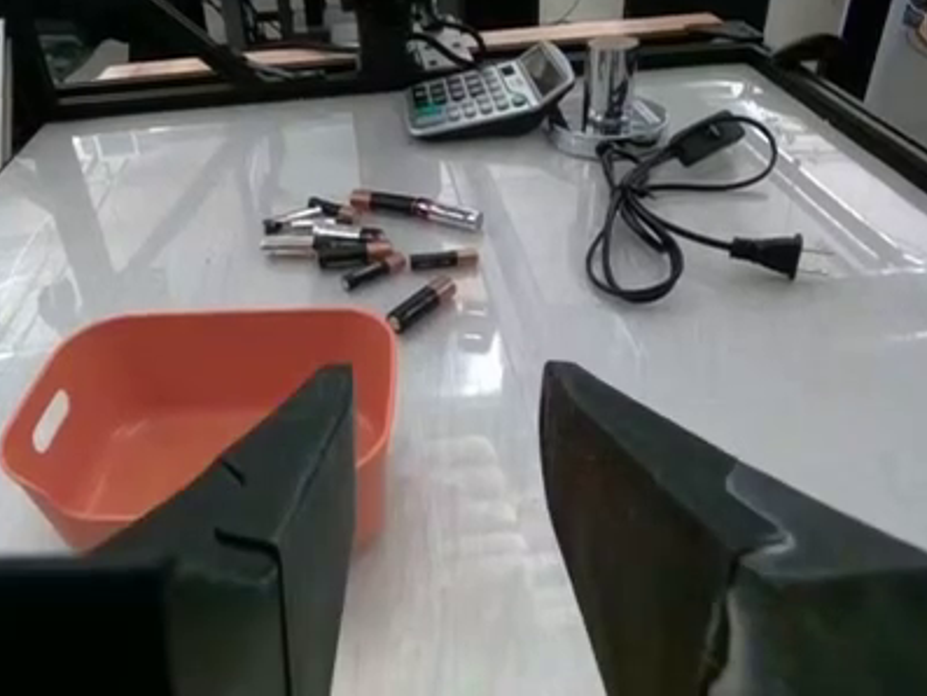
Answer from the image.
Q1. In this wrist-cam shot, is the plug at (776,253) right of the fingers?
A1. Yes.

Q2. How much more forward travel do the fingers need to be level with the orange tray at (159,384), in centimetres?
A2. 23.1

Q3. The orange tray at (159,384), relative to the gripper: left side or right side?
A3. left

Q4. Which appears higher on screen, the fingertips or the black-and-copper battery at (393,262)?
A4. The black-and-copper battery at (393,262).

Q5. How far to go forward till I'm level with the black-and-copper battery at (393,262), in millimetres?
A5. 348

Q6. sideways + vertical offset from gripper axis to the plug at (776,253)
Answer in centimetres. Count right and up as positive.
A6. 20.9, -8.4

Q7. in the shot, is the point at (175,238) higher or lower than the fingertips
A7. Higher.

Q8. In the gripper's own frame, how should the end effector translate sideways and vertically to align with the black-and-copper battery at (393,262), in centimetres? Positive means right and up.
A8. -0.7, -10.2

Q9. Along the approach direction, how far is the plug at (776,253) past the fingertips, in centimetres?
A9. 31.2

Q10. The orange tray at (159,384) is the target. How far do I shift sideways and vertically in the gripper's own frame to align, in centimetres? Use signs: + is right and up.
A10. -12.1, -12.3

